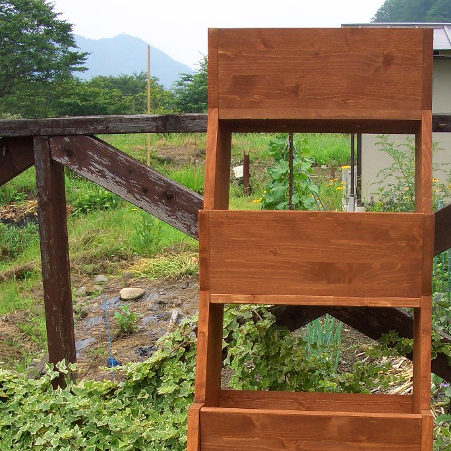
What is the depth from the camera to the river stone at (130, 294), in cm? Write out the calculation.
Edge pixels: (118, 294), (144, 294)
True size parallel to the image plane ≈ 15.8 cm
Size in pixels = 144 - 118 = 26 px
Focal length ≈ 850 px
Distance from the camera = focal length · true size / size in pixels = 850 · 15.8 / 26 = 516.5 cm
